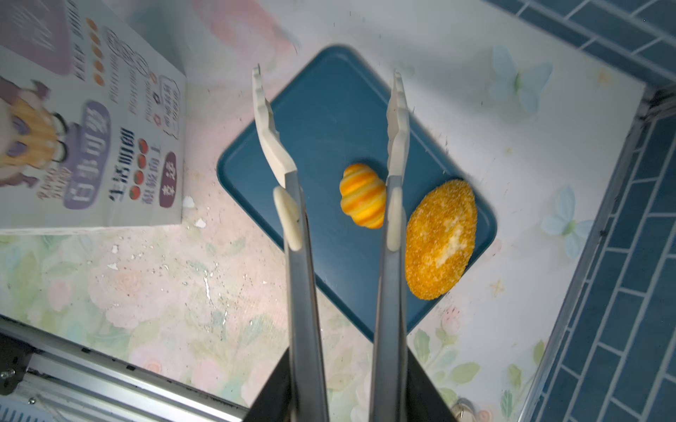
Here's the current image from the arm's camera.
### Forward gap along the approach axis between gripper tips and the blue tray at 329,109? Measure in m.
0.334 m

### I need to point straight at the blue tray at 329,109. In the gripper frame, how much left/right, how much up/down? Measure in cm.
1.7 cm to the left / 6.7 cm up

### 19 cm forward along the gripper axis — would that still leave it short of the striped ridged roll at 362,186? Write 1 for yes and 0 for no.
1

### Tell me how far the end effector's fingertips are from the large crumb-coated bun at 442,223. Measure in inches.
10.4 in

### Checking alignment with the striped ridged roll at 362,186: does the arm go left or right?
right

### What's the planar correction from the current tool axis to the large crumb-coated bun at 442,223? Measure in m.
0.135 m to the right / 0.058 m down

